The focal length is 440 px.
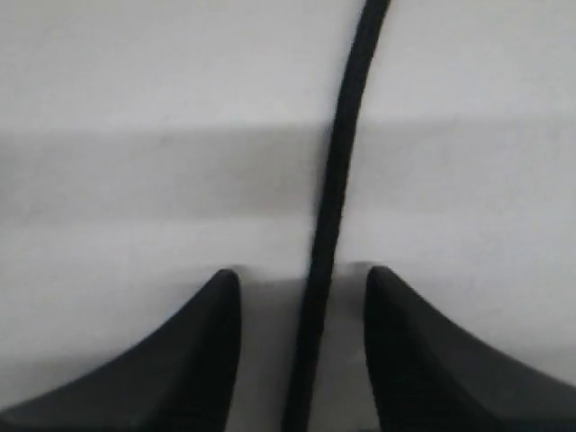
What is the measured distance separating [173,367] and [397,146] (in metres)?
0.085

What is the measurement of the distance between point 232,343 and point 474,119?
3.51 inches

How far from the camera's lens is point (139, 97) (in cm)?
12.4

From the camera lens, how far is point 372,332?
109 millimetres

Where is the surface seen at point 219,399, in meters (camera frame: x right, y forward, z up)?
(-0.014, 0.094, -0.042)

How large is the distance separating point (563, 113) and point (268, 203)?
0.087 m

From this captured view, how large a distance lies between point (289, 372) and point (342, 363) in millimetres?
15

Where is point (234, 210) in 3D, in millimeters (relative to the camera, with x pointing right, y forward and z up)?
(-15, 124, -3)

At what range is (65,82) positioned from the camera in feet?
0.405

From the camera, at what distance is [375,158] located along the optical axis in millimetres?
125

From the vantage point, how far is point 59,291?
12.3 cm

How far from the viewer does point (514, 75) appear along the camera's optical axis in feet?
0.413

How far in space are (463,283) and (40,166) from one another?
12.2 centimetres

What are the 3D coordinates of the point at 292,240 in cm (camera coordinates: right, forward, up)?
(0.2, 12.4, -1.2)

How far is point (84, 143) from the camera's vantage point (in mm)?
123

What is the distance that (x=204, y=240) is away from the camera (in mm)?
124

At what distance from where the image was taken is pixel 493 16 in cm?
12.6
